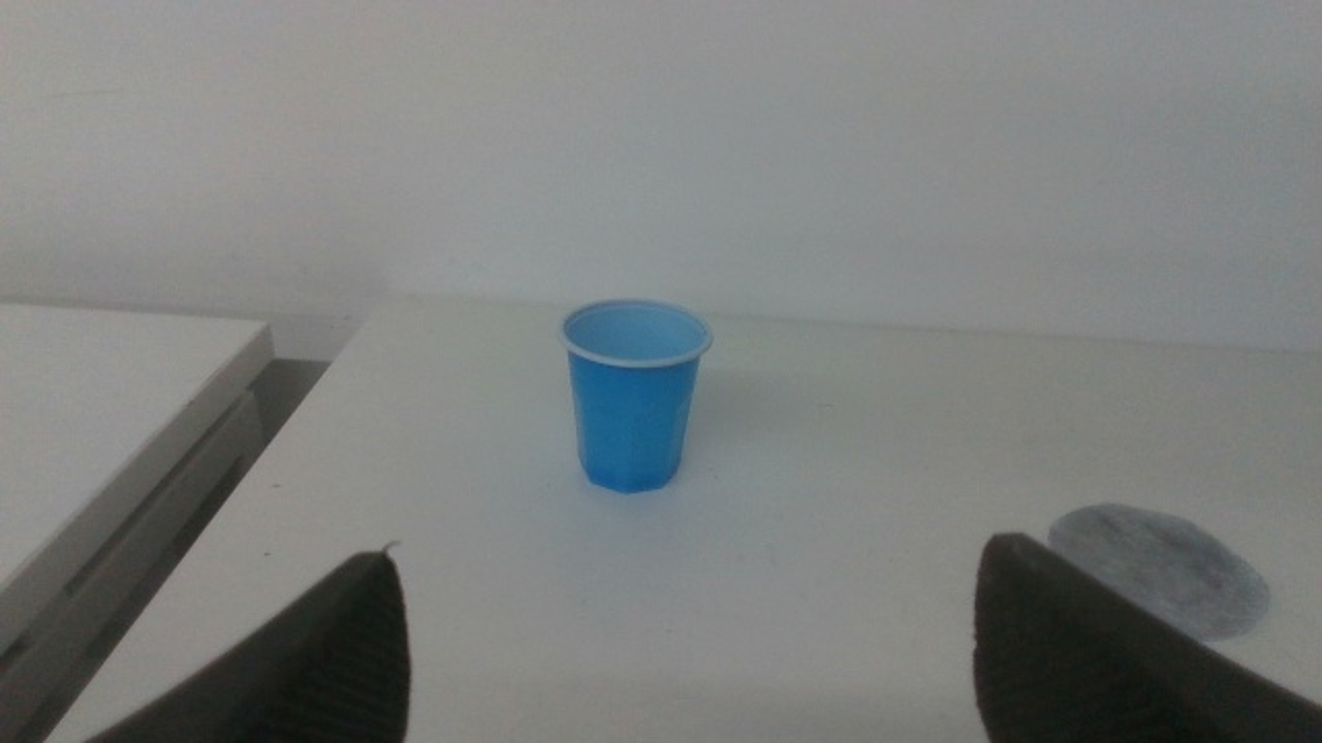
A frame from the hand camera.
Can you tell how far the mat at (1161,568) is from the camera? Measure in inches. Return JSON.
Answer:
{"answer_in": 16.7}
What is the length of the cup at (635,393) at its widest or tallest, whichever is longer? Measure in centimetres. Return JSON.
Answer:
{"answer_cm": 9.5}
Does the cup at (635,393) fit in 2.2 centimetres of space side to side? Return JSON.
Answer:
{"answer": false}
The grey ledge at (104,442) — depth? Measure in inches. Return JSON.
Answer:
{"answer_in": 18.7}
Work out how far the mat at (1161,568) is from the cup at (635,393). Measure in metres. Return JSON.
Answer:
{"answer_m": 0.250}
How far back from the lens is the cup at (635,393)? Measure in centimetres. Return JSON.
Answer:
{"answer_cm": 42.0}
